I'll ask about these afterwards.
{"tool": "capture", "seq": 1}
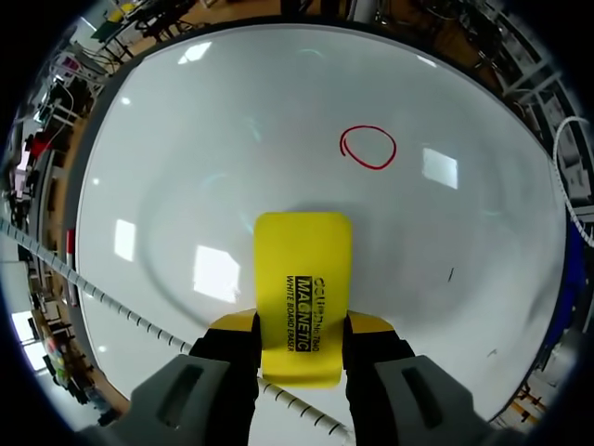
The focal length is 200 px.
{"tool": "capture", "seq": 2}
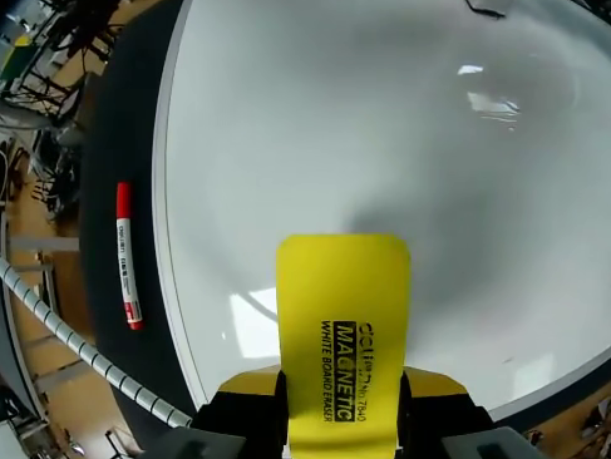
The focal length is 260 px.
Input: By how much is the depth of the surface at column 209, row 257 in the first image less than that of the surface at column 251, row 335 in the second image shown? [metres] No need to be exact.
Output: 0.06 meters
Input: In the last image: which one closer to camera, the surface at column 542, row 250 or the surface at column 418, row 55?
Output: The surface at column 542, row 250
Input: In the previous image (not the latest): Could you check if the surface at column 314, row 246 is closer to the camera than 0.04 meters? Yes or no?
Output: No
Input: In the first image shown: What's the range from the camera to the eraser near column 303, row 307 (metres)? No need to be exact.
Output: About 0.09 meters
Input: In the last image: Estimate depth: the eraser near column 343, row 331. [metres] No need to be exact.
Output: About 0.08 meters
